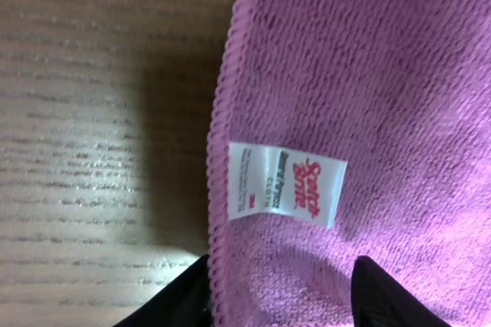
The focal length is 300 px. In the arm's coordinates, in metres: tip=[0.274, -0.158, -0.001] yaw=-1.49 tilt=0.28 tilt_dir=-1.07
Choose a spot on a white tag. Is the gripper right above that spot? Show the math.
White tag: at (284, 181)
Where the gripper would land: (277, 262)
Offset right in the picture ≈ 0.003 m
Offset up in the picture ≈ 0.028 m
Picture right, in the arm's axes = (cos(yaw), sin(yaw)) = (cos(-1.49), sin(-1.49)) = (0.081, -0.997)
Picture up, in the arm's axes = (-sin(yaw), cos(yaw)) = (0.997, 0.081)
Move = offset right · picture right + offset up · picture up = 0.003 · (0.081, -0.997) + 0.028 · (0.997, 0.081) = (0.028, -0.001) m
Goal = tip + move = (0.274, -0.158) + (0.028, -0.001) = (0.302, -0.159) m
Distance to move = √(0.028² + (-0.001)²) = 0.028 m
Lined up (within 0.02 m)? 0.028 ≥ 0.02, so no
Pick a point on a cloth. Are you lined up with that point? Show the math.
Cloth: at (413, 85)
Where the gripper would land: (277, 262)
Offset right in the picture ≈ 0.041 m
Offset up in the picture ≈ 0.056 m
Picture right, in the arm's axes = (cos(yaw), sin(yaw)) = (cos(-1.49), sin(-1.49)) = (0.081, -0.997)
Picture up, in the arm's axes = (-sin(yaw), cos(yaw)) = (0.997, 0.081)
Move = offset right · picture right + offset up · picture up = 0.041 · (0.081, -0.997) + 0.056 · (0.997, 0.081) = (0.059, -0.036) m
Goal = tip + move = (0.274, -0.158) + (0.059, -0.036) = (0.333, -0.194) m
Distance to move = √(0.059² + (-0.036)²) = 0.069 m
Lined up (within 0.02 m)? 0.069 ≥ 0.02, so no
